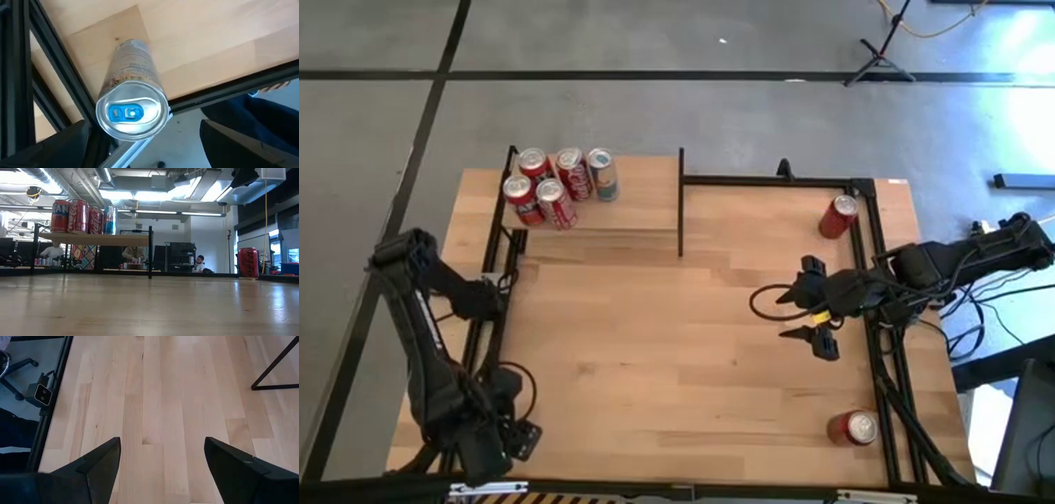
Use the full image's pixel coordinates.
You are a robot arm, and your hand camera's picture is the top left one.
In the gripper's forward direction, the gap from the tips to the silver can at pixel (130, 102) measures 0.6 inches.
